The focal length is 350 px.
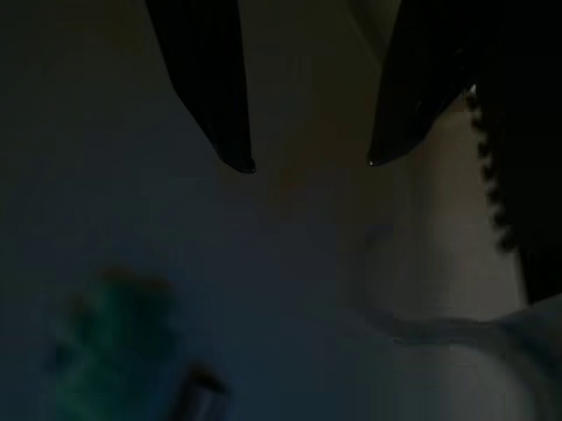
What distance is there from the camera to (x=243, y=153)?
3.74 inches

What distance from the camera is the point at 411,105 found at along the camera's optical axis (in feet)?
0.27

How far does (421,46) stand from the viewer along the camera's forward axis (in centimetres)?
7.0

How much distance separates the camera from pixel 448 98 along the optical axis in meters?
0.08

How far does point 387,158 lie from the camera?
10.0cm

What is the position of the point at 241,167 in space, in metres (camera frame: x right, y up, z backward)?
(-0.012, 0.014, -0.101)

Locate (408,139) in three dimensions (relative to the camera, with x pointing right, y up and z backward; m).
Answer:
(0.032, 0.020, -0.090)

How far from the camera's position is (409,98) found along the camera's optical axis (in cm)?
8.1

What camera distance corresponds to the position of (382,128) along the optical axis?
0.309 ft

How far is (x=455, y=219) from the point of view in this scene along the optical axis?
0.78m

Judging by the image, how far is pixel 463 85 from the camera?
0.07 m
